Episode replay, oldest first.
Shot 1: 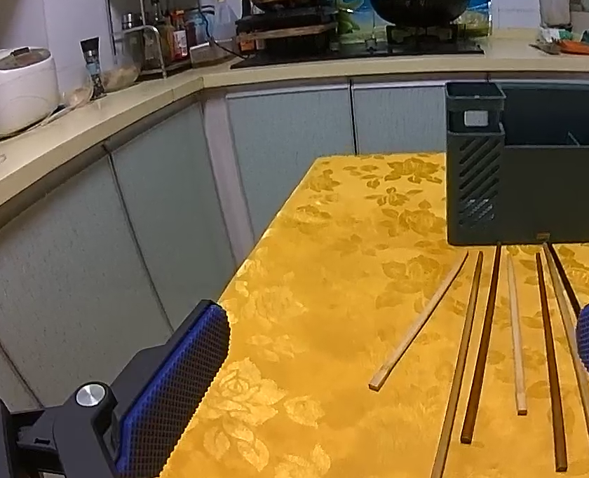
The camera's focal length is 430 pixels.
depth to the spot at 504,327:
317 millimetres.
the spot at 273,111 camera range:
1162 millimetres.
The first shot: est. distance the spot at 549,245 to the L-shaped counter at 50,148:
781 millimetres.
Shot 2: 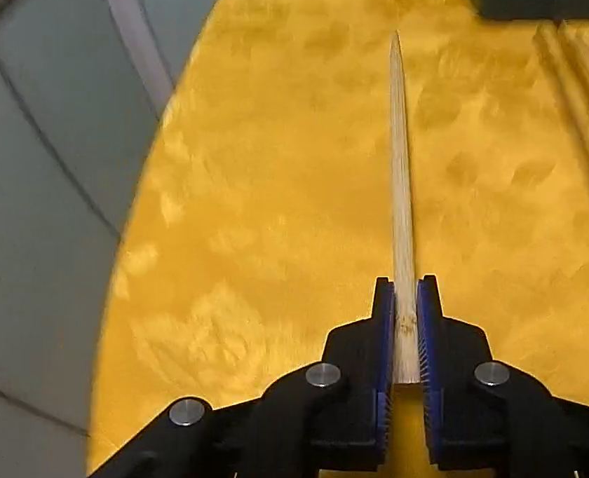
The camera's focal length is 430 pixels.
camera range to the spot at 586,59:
210 millimetres.
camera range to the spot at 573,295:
137 millimetres.
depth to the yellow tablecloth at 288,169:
209 millimetres.
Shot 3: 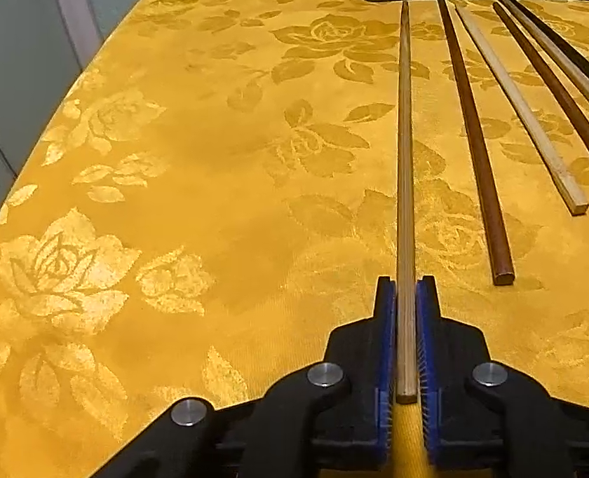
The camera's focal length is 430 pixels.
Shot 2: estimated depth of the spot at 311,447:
67 millimetres.
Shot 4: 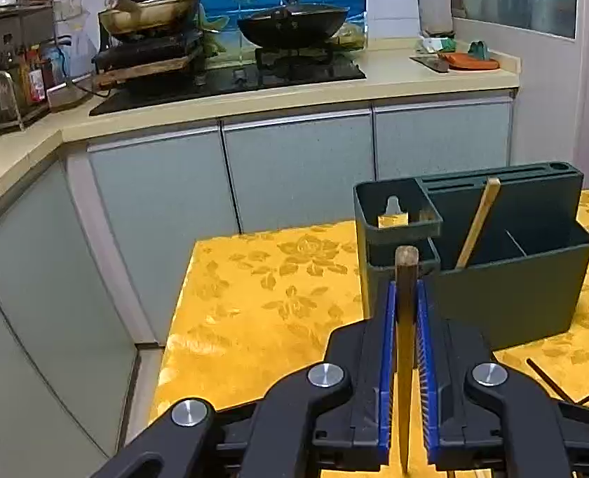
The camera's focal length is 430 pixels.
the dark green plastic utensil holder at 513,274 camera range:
324 millimetres.
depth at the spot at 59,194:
977 millimetres.
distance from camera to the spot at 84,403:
922 millimetres.
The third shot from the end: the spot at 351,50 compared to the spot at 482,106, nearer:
The spot at 482,106.
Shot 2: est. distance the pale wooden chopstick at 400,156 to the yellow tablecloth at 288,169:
55 millimetres.
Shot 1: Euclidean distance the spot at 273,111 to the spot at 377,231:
770 millimetres.
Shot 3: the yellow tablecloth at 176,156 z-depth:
194 millimetres.
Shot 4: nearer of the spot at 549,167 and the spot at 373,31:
The spot at 549,167.
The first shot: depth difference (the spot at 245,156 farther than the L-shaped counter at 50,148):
581 millimetres.
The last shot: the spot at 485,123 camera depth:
1000 millimetres.
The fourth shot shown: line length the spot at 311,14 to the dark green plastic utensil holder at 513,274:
905 millimetres.
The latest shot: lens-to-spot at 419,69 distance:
1065 millimetres.
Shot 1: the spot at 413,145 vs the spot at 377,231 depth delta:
616 millimetres.
